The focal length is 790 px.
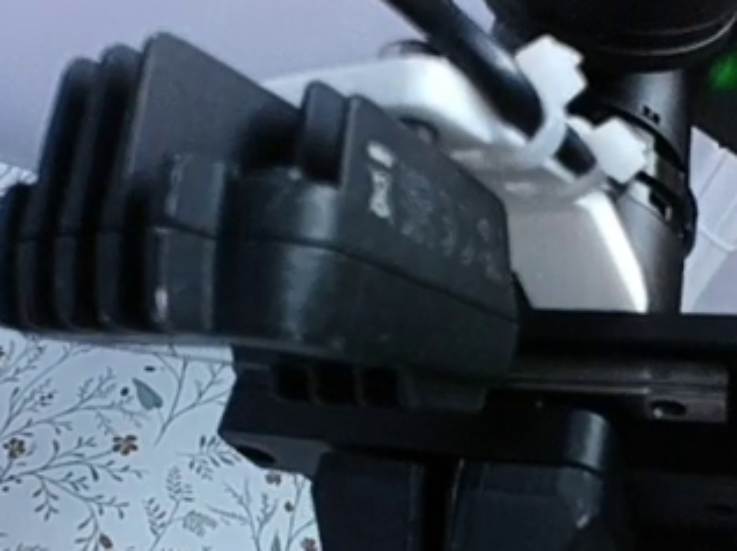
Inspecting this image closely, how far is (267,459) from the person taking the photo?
0.483ft

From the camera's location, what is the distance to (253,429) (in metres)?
0.137

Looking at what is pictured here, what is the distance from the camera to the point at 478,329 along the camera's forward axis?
0.276 feet

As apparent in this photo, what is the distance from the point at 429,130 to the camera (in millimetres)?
75

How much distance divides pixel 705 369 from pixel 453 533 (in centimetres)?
4.6

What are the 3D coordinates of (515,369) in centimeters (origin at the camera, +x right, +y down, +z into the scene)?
(2.4, 1.5, 12.6)

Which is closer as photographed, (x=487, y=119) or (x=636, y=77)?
(x=487, y=119)

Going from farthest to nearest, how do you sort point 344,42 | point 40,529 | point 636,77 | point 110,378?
point 344,42 → point 110,378 → point 40,529 → point 636,77

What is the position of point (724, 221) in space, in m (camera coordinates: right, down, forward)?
(0.213, -0.036, 0.442)

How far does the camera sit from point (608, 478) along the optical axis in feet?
0.370

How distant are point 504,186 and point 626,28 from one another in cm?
6.4

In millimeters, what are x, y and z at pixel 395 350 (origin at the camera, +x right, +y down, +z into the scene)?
(2, 7, 71)

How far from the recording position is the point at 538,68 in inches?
3.45

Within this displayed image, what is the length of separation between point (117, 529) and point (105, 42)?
0.465 meters

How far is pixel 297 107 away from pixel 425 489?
73mm

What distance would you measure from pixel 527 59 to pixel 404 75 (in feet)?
0.070

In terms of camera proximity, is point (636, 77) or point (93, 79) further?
point (636, 77)

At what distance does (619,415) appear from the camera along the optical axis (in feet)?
0.401

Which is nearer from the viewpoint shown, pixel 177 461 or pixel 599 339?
pixel 599 339

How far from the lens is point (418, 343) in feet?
0.241

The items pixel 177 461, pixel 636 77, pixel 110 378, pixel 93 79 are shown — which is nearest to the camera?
pixel 93 79

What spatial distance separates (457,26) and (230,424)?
0.090 metres

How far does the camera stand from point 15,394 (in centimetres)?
51.1
